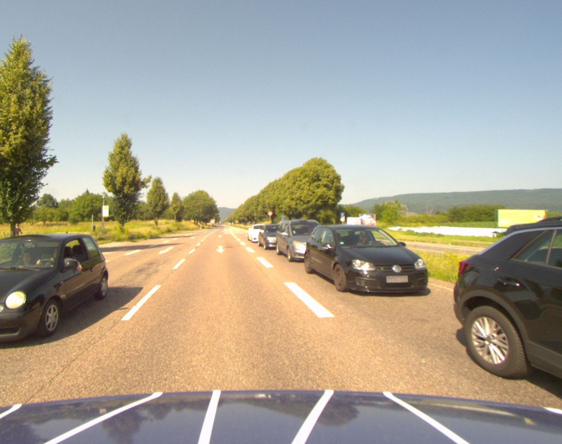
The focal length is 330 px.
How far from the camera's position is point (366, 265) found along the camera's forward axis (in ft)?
23.9

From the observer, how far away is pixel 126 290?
8008mm

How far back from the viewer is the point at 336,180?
256 ft

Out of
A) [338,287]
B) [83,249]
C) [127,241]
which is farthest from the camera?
[127,241]

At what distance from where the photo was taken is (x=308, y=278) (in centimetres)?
1000

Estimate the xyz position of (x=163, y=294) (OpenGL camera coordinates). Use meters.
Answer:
(-2.79, -1.72, -7.46)

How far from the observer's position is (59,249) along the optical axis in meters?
5.01

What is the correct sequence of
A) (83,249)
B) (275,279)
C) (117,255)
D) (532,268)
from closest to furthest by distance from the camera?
(532,268)
(83,249)
(275,279)
(117,255)

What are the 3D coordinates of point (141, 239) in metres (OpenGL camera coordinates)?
(-15.32, -1.90, -34.12)

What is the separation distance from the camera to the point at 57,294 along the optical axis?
175 inches

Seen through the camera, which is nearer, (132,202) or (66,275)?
(66,275)

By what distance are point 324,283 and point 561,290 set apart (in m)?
6.33

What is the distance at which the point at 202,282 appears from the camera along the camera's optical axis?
30.0 ft

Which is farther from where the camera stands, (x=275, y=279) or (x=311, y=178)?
(x=311, y=178)

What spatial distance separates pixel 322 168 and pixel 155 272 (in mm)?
70176

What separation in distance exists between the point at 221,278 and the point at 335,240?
3505mm

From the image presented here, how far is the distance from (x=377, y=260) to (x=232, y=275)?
4744 mm

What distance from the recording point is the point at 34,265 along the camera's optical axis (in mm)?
5412

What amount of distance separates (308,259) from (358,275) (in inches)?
119

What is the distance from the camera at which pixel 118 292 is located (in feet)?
25.4

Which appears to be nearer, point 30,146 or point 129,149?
point 30,146

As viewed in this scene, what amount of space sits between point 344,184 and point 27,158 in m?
70.0

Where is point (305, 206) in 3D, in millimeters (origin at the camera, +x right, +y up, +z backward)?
(4663, 3348, -75629)
